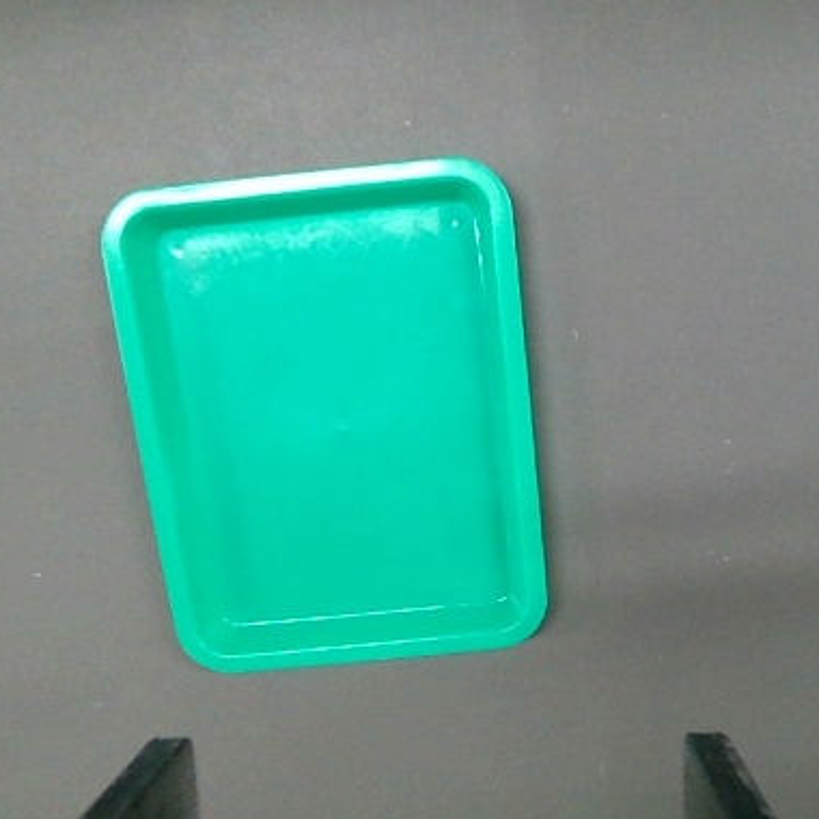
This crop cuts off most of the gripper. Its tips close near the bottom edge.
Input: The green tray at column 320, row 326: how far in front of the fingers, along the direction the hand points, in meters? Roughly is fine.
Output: 0.42m
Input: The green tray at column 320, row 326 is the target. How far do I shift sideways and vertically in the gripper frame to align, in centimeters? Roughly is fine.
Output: Left 11cm / up 13cm
